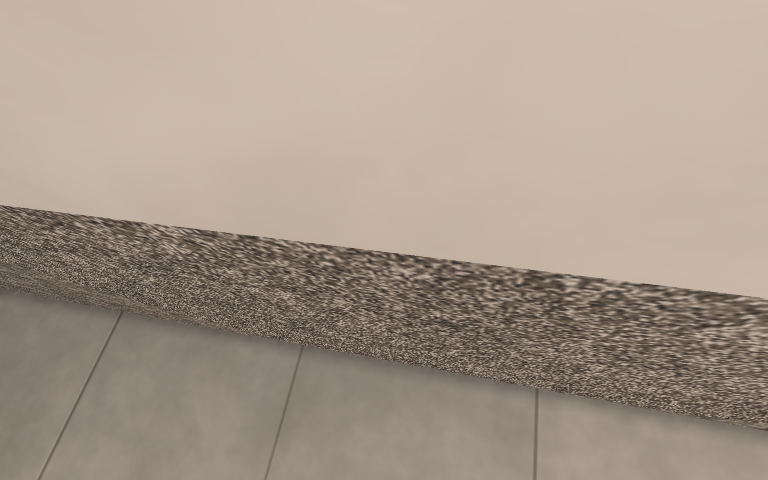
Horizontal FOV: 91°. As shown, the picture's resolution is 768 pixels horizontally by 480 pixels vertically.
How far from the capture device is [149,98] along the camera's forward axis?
0.21 meters

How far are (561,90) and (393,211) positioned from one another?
14.0cm

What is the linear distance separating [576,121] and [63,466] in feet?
4.52

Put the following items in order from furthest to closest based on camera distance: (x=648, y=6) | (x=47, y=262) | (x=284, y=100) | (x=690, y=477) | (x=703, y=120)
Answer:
(x=690, y=477) > (x=47, y=262) > (x=284, y=100) > (x=703, y=120) > (x=648, y=6)

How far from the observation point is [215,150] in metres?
0.25

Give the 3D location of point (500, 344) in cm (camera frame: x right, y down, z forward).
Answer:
(17.6, 15.8, 57.4)

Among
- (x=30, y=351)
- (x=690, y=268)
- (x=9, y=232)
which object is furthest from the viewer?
(x=30, y=351)

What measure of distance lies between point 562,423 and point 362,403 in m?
0.47

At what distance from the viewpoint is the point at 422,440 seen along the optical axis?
2.913 feet

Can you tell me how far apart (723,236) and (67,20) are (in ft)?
1.18

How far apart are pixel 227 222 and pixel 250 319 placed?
52.6cm

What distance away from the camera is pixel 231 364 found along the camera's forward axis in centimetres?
103.6

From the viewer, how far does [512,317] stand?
1.448 ft

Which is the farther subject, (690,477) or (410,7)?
(690,477)

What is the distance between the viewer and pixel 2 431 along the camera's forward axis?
1.05 meters

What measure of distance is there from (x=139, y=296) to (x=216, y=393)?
1.125ft

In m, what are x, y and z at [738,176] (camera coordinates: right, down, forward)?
(0.166, -0.030, 0.178)

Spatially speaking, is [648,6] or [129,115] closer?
[648,6]

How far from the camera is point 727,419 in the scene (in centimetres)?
77.1

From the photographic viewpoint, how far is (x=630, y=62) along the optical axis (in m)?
0.14

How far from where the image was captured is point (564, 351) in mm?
536

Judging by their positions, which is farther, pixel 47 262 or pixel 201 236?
pixel 47 262

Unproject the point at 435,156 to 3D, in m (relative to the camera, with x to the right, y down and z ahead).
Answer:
(0.028, -0.046, 0.208)
